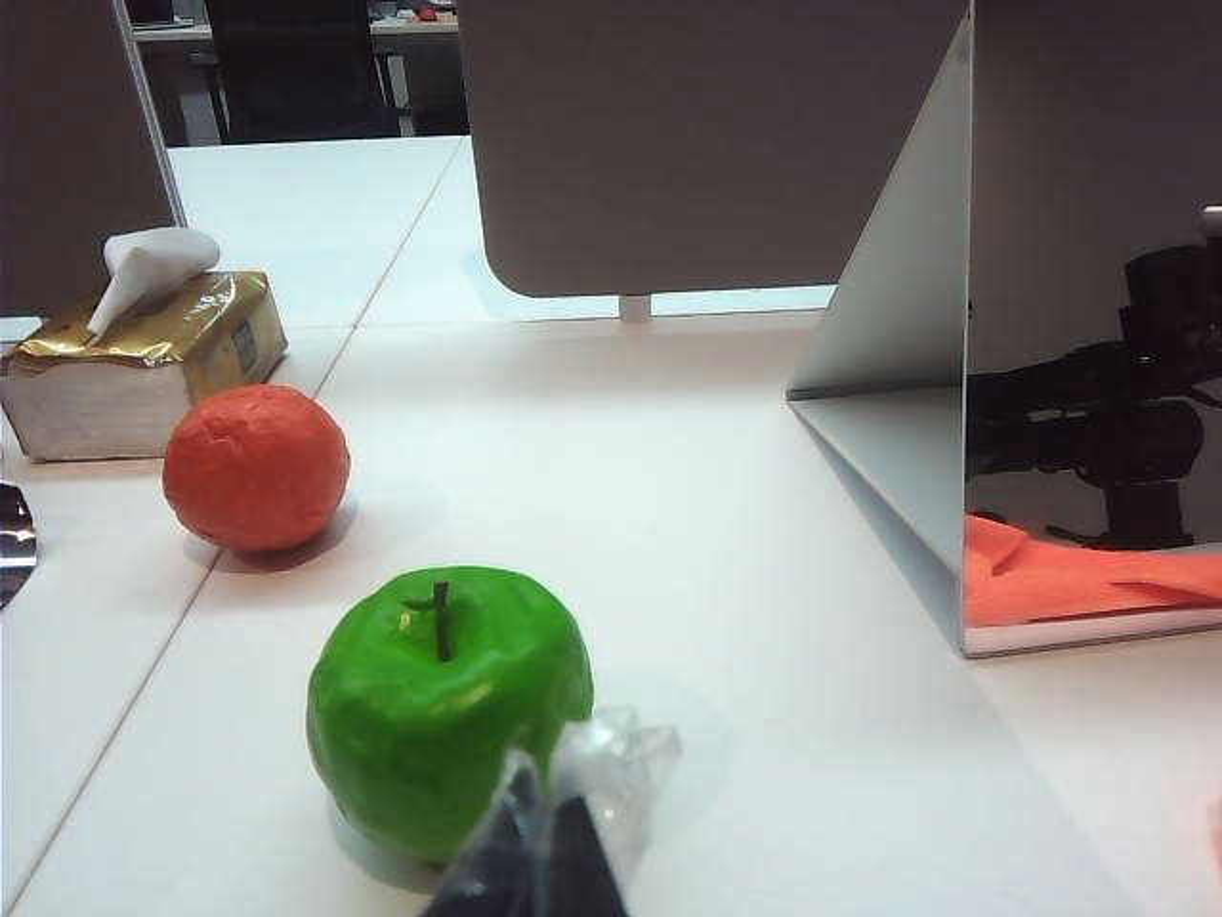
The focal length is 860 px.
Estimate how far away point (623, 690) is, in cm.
31.0
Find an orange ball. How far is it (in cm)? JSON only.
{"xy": [258, 469], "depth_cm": 34.9}
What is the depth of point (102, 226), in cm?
55.8
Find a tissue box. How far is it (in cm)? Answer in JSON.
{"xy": [144, 362], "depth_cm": 43.5}
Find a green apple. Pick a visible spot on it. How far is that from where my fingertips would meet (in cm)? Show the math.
Where the fingertips would meet: pixel (542, 808), depth ~ 9.5 cm
Green apple: pixel (449, 705), depth ~ 21.7 cm
Forward = object depth - fingertip depth = 21.7 - 9.5 = 12.2 cm
Right of the fingertips ~ -3.5 cm
Down from the fingertips ~ 2.3 cm
Straight-line distance = sqrt(forward**2 + right**2 + down**2) = sqrt(12.2**2 + (-3.5)**2 + 2.3**2) = 12.9 cm
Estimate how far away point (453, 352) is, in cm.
57.9
